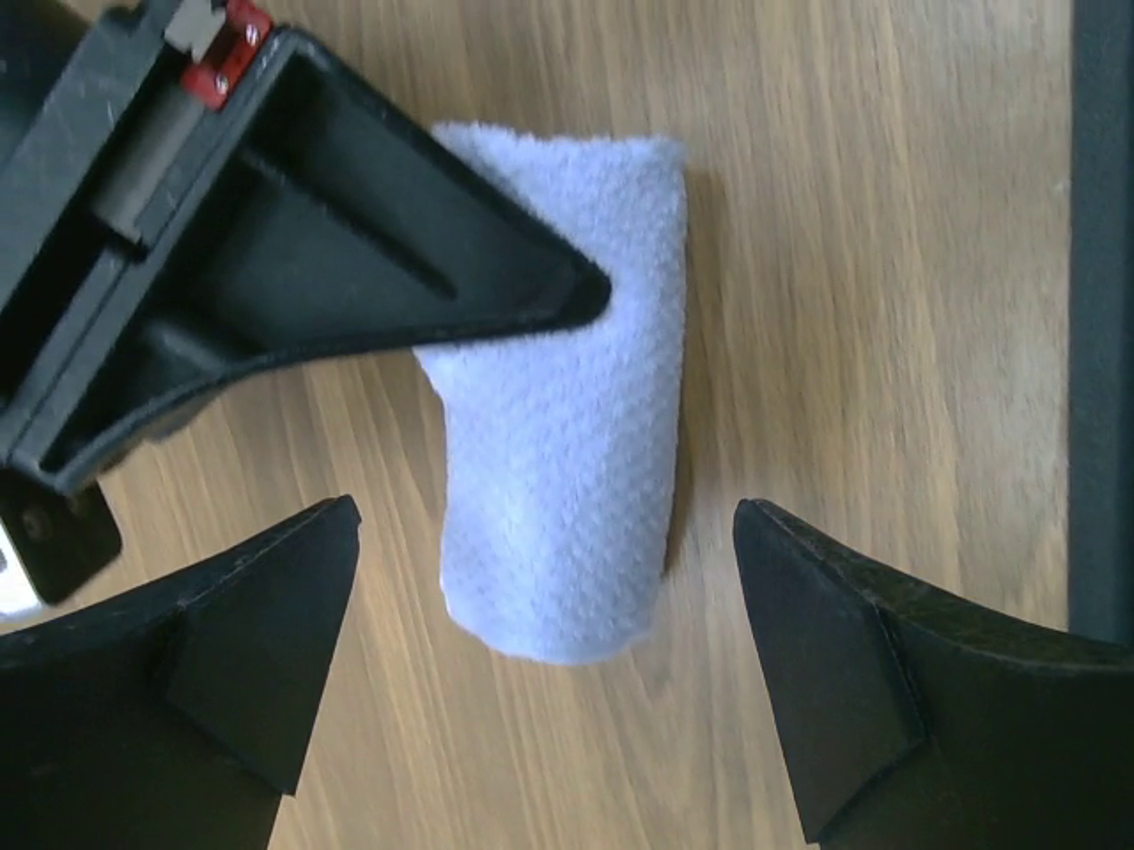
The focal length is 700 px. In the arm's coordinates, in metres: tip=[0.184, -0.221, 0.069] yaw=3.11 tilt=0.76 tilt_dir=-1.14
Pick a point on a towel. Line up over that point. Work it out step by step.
Towel: pixel (560, 420)
Where the gripper would land: (584, 481)
Gap right in the image ≈ -0.005 m
Gap up in the image ≈ 0.015 m
Image right, in the arm's axes = (cos(yaw), sin(yaw)) = (cos(3.11), sin(3.11)) = (-1.000, 0.032)
Image up, in the arm's axes = (-sin(yaw), cos(yaw)) = (-0.032, -1.000)
Move = gap right * image right + gap up * image up = -0.005 * (-1.000, 0.032) + 0.015 * (-0.032, -1.000) = (0.005, -0.015) m
New position = tip + move = (0.184, -0.221) + (0.005, -0.015) = (0.189, -0.236) m
Distance to move = sqrt(0.005^2 + (-0.015)^2) = 0.016 m
Lined up to begin with (within 0.02 m)? 0.016 < 0.02, so yes
